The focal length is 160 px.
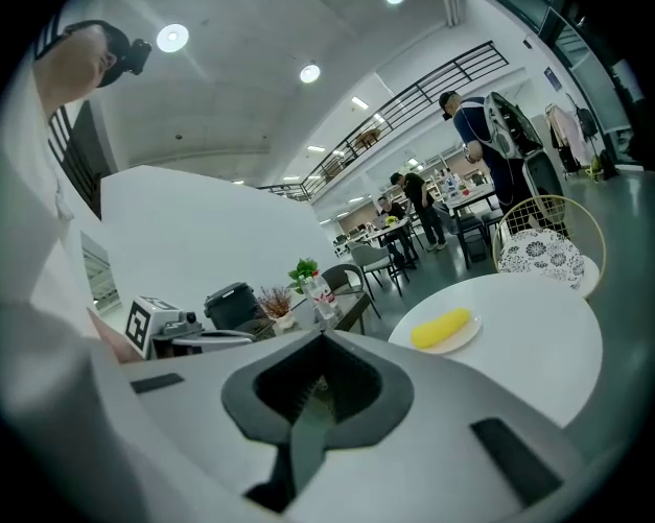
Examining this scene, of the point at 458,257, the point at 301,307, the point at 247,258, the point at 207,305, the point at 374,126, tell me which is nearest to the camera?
the point at 301,307

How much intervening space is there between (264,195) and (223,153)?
3.238 metres

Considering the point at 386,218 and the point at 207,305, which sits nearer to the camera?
the point at 207,305

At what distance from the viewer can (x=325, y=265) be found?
11.252ft

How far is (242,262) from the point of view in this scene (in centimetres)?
223.8

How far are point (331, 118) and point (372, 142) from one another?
58.72 inches

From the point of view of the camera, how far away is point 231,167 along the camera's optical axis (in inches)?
182.40

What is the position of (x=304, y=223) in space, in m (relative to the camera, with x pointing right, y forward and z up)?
(-0.517, 3.460, 0.846)

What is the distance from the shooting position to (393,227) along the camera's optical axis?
86.47 inches

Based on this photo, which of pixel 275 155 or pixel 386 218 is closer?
pixel 386 218

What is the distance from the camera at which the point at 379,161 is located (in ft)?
12.123

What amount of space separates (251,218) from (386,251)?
7.436ft

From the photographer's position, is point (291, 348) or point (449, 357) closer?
point (291, 348)

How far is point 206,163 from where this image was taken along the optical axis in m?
3.868

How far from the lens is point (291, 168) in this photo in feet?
17.839

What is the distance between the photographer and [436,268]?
192.3 centimetres

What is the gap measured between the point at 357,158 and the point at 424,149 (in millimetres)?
1835

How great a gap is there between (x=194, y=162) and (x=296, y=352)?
6286 millimetres

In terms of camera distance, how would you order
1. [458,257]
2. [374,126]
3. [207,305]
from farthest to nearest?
[374,126], [458,257], [207,305]

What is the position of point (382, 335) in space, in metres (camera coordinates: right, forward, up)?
(0.519, 1.367, -0.698)

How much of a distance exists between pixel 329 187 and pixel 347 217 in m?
1.180

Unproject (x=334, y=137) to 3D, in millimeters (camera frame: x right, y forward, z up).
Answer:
(248, 4321, 4048)

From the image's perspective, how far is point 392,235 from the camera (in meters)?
2.602
